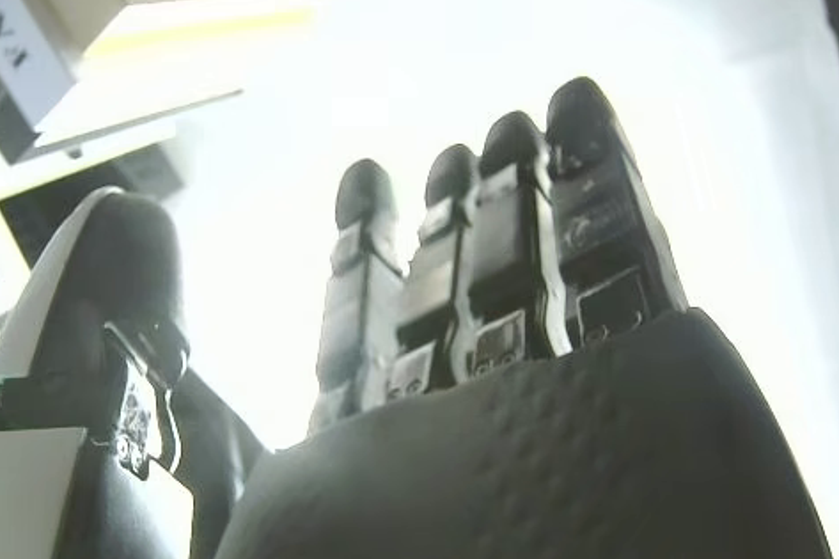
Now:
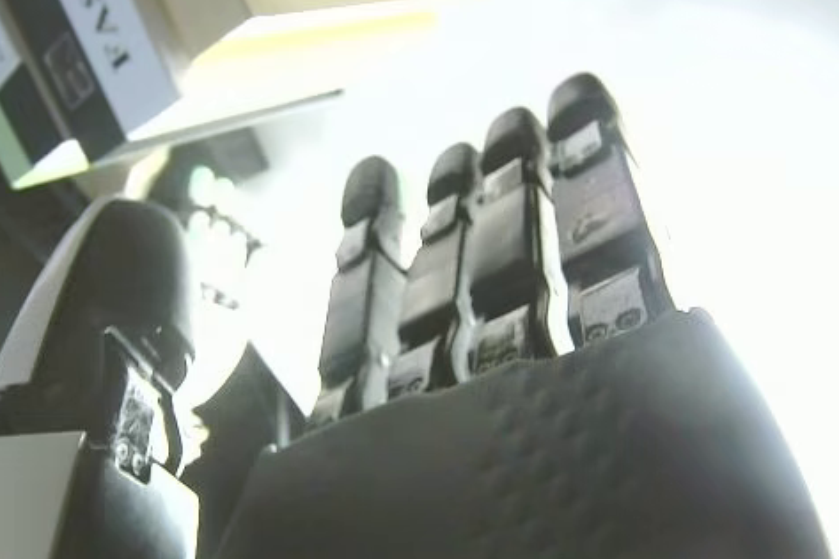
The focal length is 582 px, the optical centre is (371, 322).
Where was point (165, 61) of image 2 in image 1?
[60, 54]
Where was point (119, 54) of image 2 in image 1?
[18, 53]
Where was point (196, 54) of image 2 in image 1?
[85, 45]
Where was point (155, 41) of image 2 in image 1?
[48, 38]
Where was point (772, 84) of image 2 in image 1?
[621, 48]
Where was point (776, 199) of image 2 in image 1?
[642, 149]
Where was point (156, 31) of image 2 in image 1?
[48, 28]
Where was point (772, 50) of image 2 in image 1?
[616, 19]
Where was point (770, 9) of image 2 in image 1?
out of view
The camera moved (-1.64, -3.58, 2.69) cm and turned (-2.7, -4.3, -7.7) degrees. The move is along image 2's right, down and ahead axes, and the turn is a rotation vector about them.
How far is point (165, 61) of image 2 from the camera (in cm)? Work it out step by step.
In image 1: (60, 54)
Lens distortion: small
Without the rotation = (60, 54) rotated by (2.7, 4.3, 7.7) degrees = (147, -6)
Parallax in y = -6 - 61 = -67 px
Pixels from centre = -6 - 322 = -328 px
Depth = (focal length * move down - pixels from centre * move ahead) / parallax = (582 * (-3.58) - (-328) * 2.69) / (-67) = (-2083.56 - (-882.32)) / (-67) = -1201.24 / (-67) = 17.9 cm
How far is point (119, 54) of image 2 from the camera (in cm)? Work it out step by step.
In image 1: (18, 53)
Lens distortion: small
Without the rotation = (18, 53) rotated by (2.7, 4.3, 7.7) degrees = (107, -11)
Parallax in y = -11 - 54 = -65 px
Pixels from centre = -11 - 322 = -333 px
Depth = (focal length * move down - pixels from centre * move ahead) / parallax = (582 * (-3.58) - (-333) * 2.69) / (-65) = (-2083.56 - (-895.77)) / (-65) = -1187.79 / (-65) = 18.3 cm
